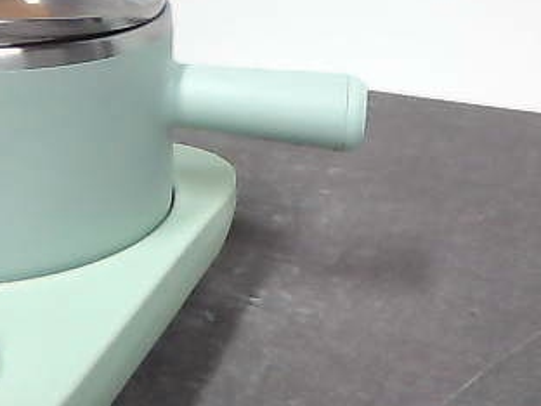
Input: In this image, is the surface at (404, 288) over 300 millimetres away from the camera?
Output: yes
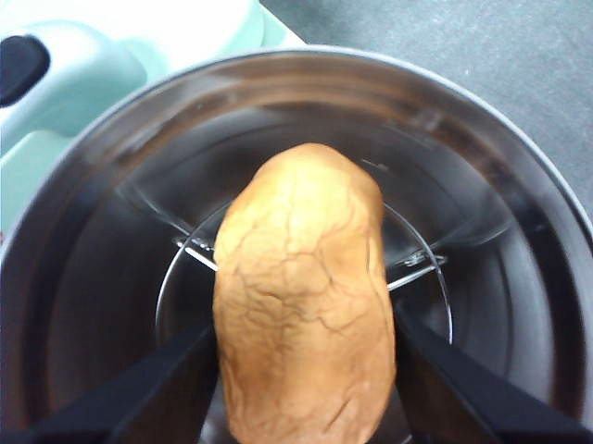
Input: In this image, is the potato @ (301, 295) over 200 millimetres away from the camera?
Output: no
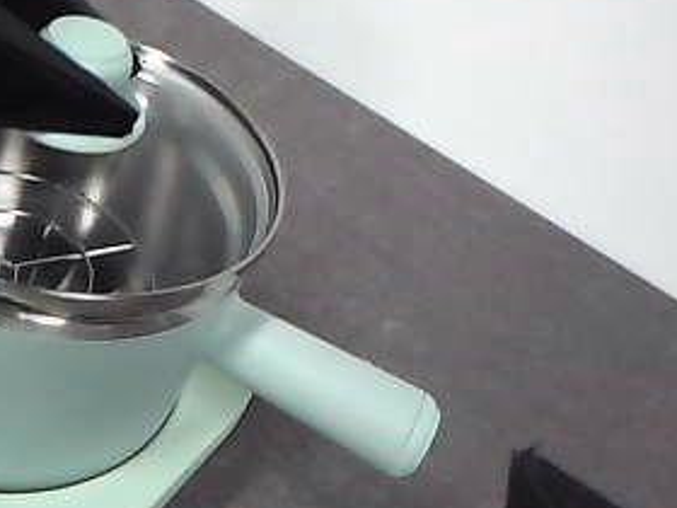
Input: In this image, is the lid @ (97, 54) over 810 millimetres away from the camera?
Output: no
